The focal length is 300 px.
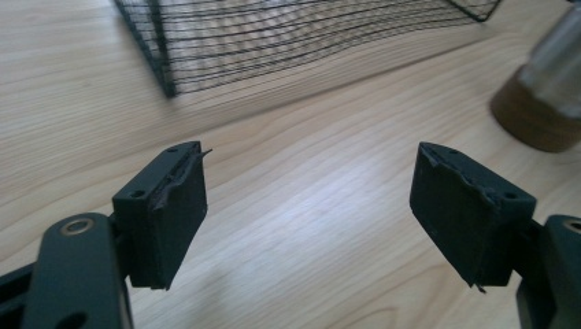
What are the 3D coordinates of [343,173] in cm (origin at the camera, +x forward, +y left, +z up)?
(18.1, -3.3, -0.6)

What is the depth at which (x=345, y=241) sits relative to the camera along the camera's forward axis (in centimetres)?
15.5

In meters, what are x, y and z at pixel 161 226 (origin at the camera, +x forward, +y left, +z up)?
(0.073, 0.032, -0.016)

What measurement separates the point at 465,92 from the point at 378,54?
0.267 feet

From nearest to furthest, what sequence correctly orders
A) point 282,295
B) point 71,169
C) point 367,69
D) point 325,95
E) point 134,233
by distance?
1. point 134,233
2. point 282,295
3. point 71,169
4. point 325,95
5. point 367,69

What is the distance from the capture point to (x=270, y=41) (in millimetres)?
253

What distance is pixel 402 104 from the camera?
230 mm

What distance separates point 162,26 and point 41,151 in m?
0.09

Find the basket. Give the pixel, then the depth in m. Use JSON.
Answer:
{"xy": [170, 76], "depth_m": 0.174}

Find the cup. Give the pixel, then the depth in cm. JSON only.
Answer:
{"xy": [548, 89], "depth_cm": 19.6}

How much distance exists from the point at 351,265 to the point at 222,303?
0.06 metres

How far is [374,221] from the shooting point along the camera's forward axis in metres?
0.17

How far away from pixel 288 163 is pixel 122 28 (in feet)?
0.59

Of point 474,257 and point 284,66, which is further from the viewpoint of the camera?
point 284,66

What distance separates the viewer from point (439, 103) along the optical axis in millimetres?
239

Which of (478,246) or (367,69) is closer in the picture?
(478,246)

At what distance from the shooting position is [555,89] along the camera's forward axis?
193 mm

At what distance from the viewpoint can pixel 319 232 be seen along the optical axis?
15.5 cm

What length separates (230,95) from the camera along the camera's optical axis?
20.7cm
